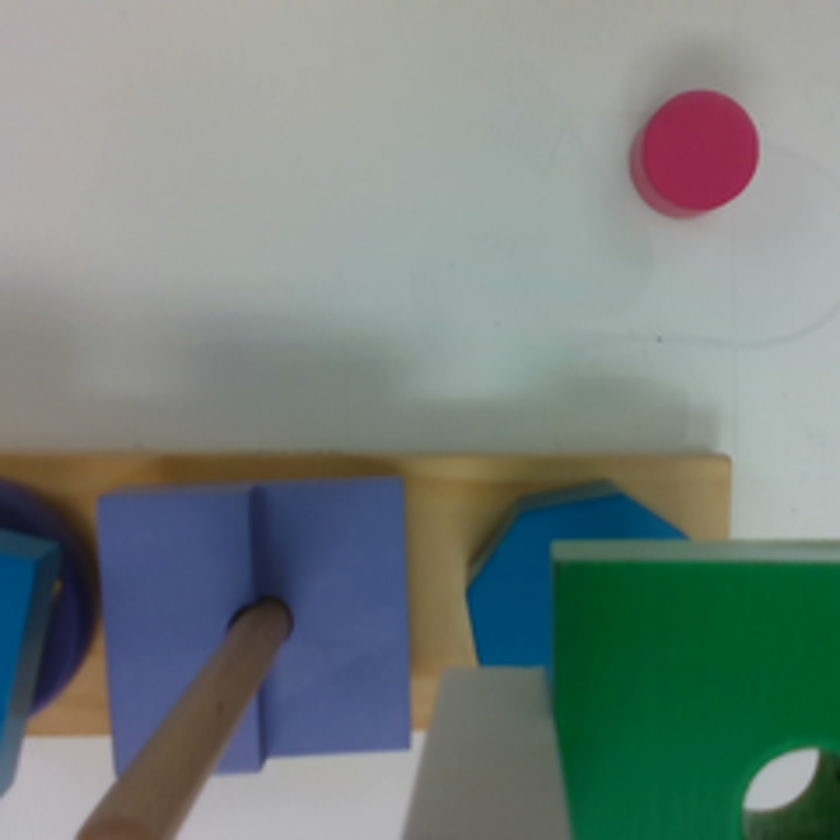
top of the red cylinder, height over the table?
2.7cm.

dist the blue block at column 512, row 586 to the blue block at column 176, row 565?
9.1cm.

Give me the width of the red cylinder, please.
3.8cm.

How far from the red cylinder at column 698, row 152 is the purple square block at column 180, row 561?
18.7cm.

